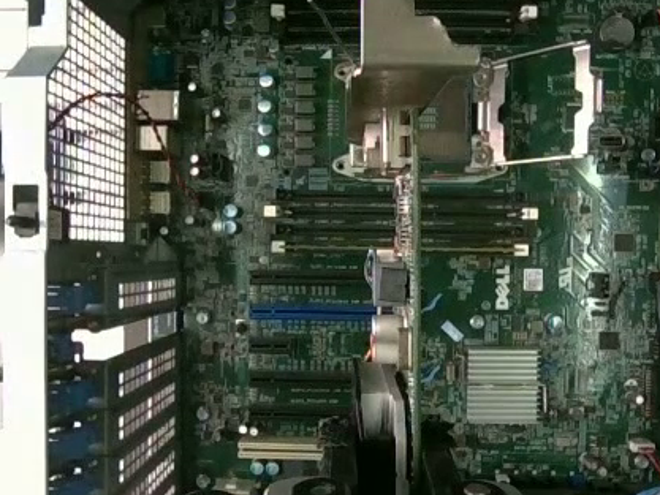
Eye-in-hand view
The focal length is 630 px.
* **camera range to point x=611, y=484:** 35.9cm
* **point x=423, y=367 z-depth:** 36.9cm
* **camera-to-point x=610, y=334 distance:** 35.8cm
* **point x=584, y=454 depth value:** 36.0cm
